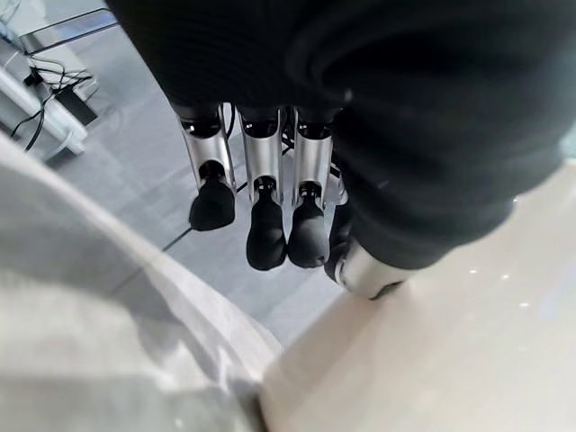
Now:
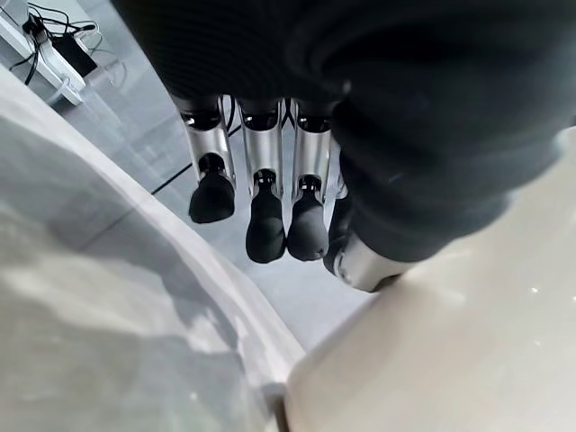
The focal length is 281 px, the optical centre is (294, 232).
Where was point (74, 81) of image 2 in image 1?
[76, 133]
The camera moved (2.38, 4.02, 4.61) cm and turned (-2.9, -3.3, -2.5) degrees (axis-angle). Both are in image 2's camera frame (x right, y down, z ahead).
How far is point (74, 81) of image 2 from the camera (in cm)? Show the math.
Match in image 1: (76, 133)
Lens distortion: small
With the camera's turn undone = (76, 133) rotated by (2.9, 3.3, 2.5) degrees = (102, 112)
Parallax in y = 112 − 81 = 31 px
Pixels from centre = 112 − 232 = -120 px
Depth = (focal length × move down − pixels from centre × move ahead) ÷ parallax = (281 × 4.02 − (-120) × 4.61) ÷ 31 = (1129.62 − (-553.2)) ÷ 31 = 1682.82 ÷ 31 = 54.3 cm
